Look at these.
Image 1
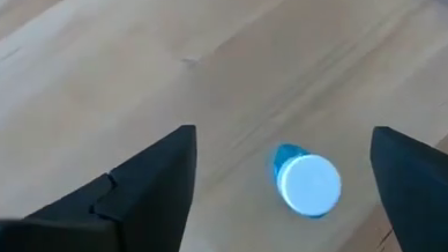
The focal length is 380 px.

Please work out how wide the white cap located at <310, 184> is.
2.4 centimetres
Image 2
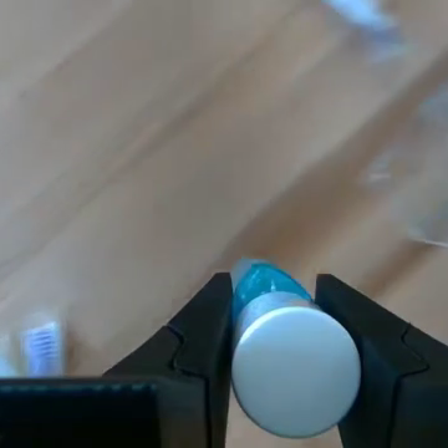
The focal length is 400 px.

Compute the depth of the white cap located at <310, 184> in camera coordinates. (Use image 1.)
14.2 centimetres
